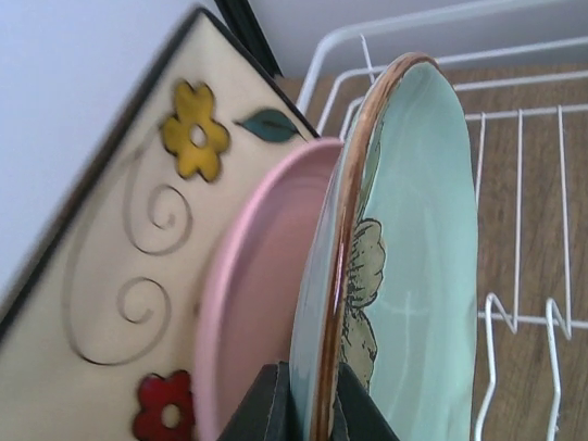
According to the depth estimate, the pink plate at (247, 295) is 15cm from the camera.
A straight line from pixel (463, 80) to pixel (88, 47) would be 38cm long.
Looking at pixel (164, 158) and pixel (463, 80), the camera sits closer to pixel (164, 158).
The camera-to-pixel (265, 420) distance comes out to 7cm.
